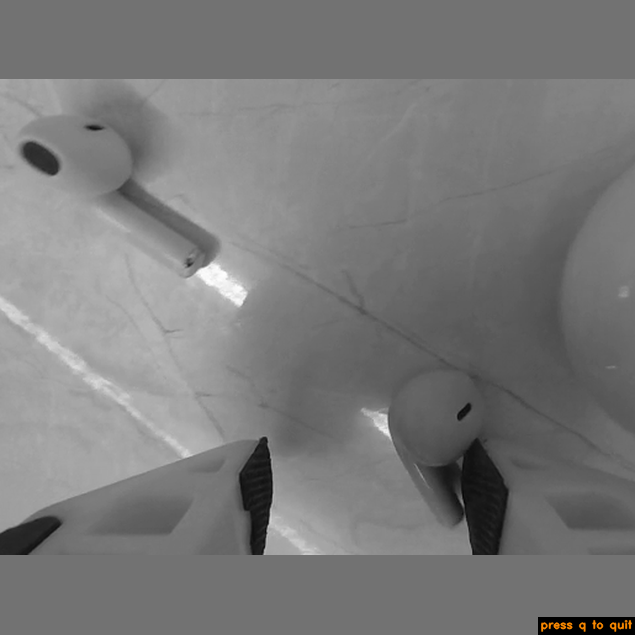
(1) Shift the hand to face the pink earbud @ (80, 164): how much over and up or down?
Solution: left by 4.3 cm / up by 5.7 cm
